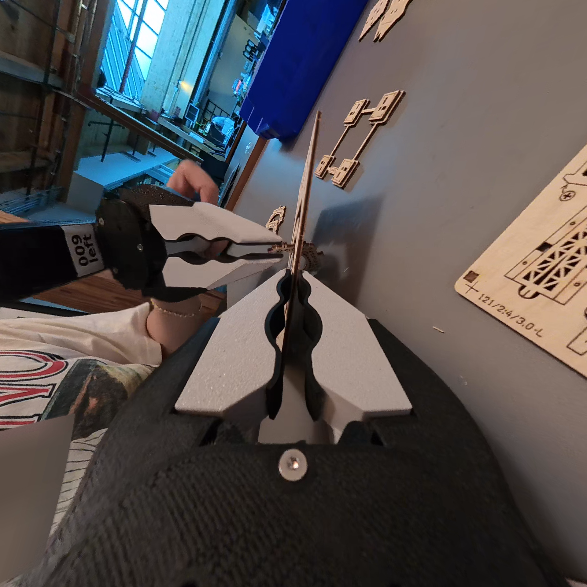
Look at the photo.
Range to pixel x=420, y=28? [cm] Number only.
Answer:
21.6
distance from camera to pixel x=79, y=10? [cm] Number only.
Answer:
339.8
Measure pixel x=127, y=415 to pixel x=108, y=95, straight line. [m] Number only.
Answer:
6.475
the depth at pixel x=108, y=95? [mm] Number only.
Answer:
4383
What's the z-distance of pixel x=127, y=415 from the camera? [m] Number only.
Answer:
0.062
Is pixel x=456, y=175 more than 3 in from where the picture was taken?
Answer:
yes
